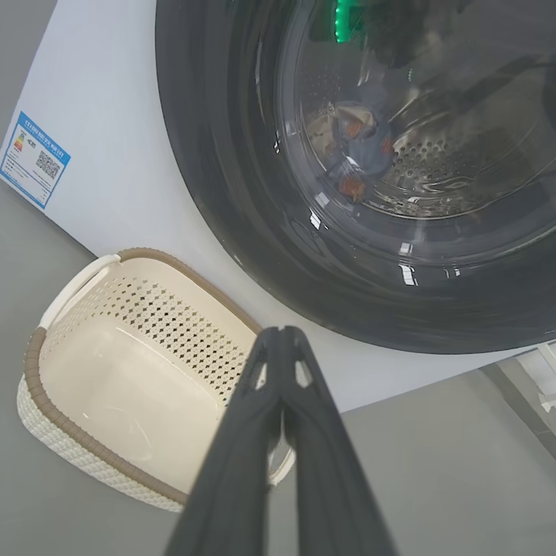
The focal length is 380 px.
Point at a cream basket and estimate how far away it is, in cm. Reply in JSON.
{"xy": [142, 338], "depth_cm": 52.3}
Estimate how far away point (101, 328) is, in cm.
49.2
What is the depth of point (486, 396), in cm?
125.8
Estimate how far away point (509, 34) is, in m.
0.28
